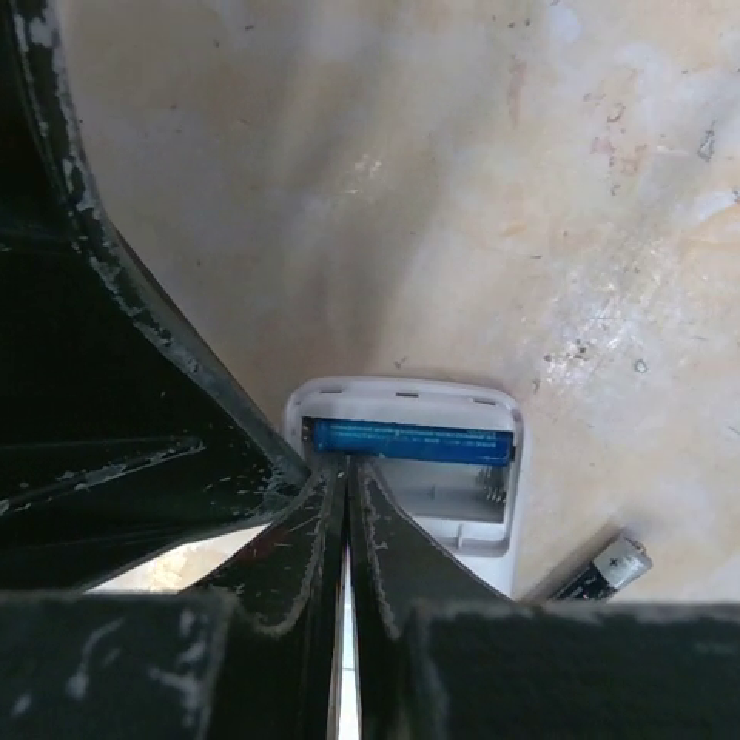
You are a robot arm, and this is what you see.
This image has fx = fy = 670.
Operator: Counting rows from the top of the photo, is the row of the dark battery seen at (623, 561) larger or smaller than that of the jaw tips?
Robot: larger
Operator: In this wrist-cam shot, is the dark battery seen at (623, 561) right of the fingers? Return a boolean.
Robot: true
